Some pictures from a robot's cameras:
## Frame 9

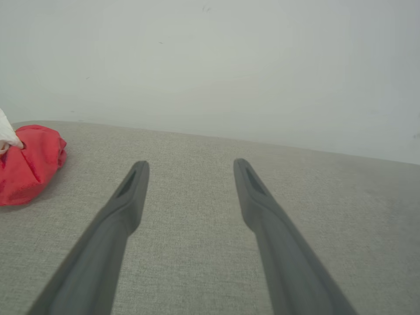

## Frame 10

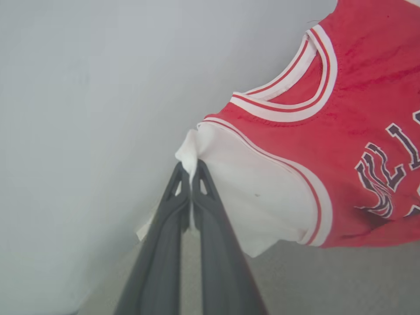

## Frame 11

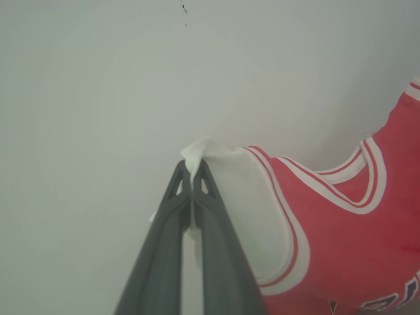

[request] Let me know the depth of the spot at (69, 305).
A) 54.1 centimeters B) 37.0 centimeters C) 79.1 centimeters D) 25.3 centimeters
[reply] B
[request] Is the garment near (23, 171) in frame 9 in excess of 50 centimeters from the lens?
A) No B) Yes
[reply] A
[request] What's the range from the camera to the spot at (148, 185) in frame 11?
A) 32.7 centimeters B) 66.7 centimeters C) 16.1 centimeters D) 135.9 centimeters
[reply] A
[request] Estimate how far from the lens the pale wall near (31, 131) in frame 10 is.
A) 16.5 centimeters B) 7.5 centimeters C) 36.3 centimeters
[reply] C
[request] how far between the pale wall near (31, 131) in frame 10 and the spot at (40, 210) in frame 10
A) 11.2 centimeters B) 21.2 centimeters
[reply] B
